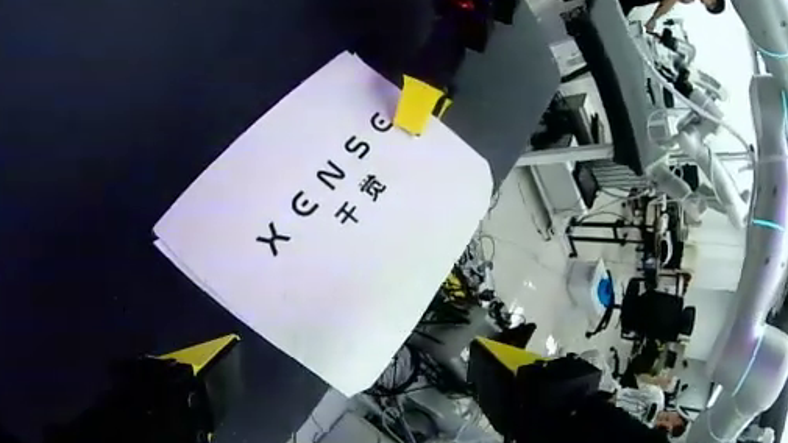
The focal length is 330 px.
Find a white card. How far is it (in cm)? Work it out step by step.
Pixel: (373, 208)
Endpoints: (238, 140), (434, 294)
Size in the image = √((434 - 238)² + (294 - 140)²) = 249 px
Real size ≈ 15.7 cm
Distance = focal length × real size / size in the image = 330 × 15.7 / 249 = 20.8 cm
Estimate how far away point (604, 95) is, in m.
0.898
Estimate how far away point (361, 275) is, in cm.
18.9
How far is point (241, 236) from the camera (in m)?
0.180
